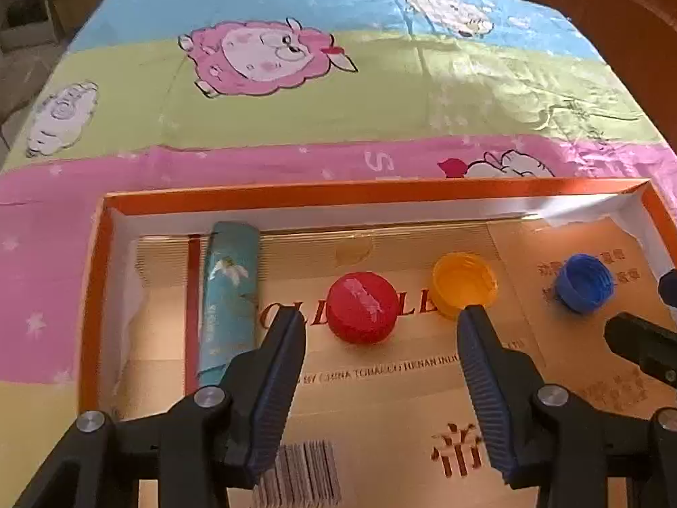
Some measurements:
Question: the round red plastic bottle cap at <363, 306> how wide
(A) 1.5 cm
(B) 3.0 cm
(C) 6.0 cm
(D) 0.8 cm
Answer: (B) 3.0 cm

Question: What depth would a depth sensor at the camera report for the upturned orange plastic cap at <464, 285>?
(A) 18.3 cm
(B) 11.8 cm
Answer: (A) 18.3 cm

Question: Work out whether the teal paper-wrapped tube or the shallow orange-rimmed cardboard tray is the more distant one.
(A) the shallow orange-rimmed cardboard tray
(B) the teal paper-wrapped tube
Answer: (A) the shallow orange-rimmed cardboard tray

